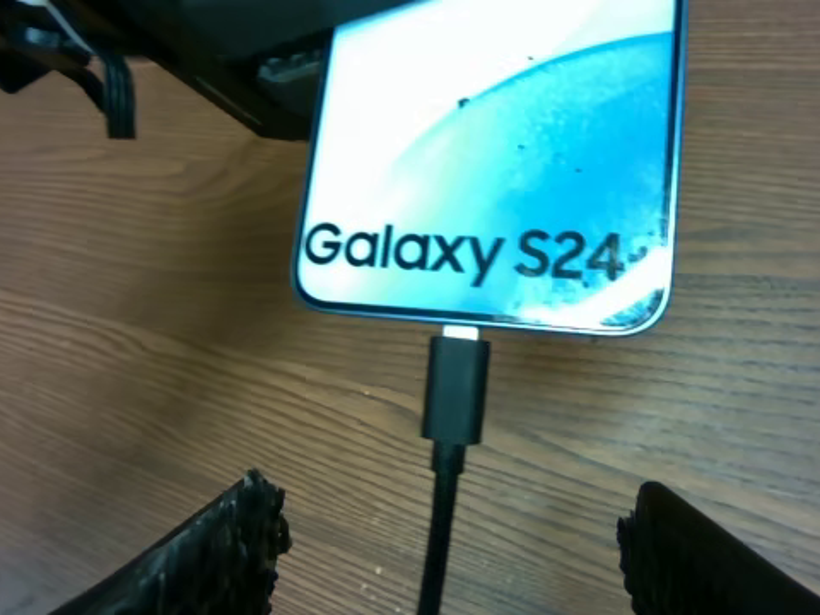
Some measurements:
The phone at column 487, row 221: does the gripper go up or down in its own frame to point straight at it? up
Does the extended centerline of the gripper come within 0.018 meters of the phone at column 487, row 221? nope
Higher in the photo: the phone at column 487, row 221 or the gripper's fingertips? the phone at column 487, row 221
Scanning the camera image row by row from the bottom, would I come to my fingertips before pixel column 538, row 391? yep
